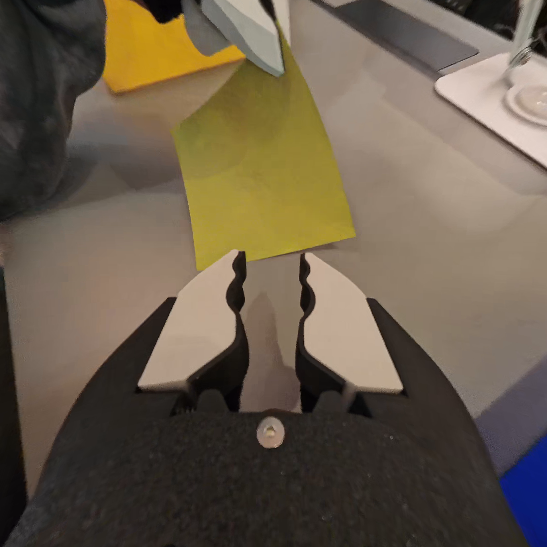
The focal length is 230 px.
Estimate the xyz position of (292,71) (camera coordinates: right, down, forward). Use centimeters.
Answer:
(1.3, -13.6, 15.4)

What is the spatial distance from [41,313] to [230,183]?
208 millimetres

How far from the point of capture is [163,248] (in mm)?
231

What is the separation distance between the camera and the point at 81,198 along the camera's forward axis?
0.259 metres

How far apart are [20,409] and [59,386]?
0.095 ft

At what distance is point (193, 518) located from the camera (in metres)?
0.038

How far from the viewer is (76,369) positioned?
0.186 metres

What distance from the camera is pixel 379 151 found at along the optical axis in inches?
10.98

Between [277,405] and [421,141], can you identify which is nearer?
[277,405]

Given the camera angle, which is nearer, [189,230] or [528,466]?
[528,466]

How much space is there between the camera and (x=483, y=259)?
217 millimetres

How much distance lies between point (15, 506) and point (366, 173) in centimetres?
40.8

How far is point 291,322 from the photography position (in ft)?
0.651

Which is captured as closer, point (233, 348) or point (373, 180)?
point (233, 348)

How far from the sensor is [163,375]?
0.064 meters

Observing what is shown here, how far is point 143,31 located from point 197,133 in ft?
0.655

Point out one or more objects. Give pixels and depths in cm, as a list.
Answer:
- flat yellow mat (148, 50): 30.6 cm

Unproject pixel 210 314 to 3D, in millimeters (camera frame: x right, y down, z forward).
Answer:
(-23, 15, 84)
